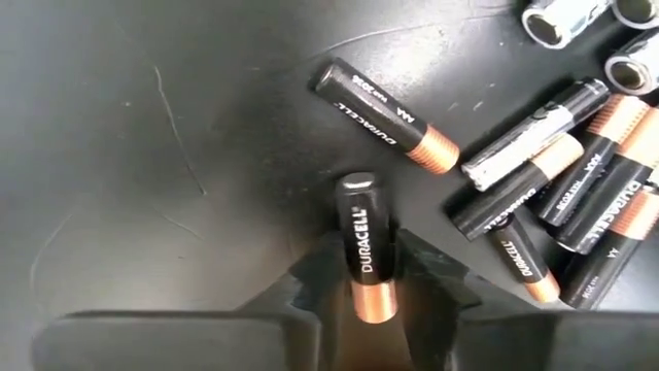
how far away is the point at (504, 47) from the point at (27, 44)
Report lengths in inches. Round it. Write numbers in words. Four inches.
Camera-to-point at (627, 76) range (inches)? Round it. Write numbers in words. Four inches.
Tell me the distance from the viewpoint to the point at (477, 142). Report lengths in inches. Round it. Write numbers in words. Four inches.
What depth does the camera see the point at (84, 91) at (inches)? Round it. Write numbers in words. Three inches.
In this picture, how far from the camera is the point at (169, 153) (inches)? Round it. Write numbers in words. Three inches.
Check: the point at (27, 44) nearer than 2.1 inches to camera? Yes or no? No.
